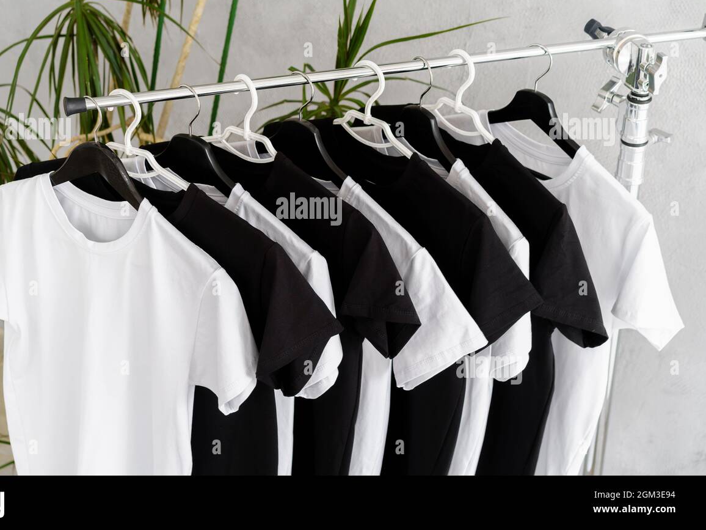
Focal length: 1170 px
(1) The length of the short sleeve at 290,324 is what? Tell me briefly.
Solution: About 0.7 feet.
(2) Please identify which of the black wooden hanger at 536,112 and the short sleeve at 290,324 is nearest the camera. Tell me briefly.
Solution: The short sleeve is closer to the camera.
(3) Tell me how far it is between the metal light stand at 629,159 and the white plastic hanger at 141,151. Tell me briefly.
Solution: ~2.8 feet
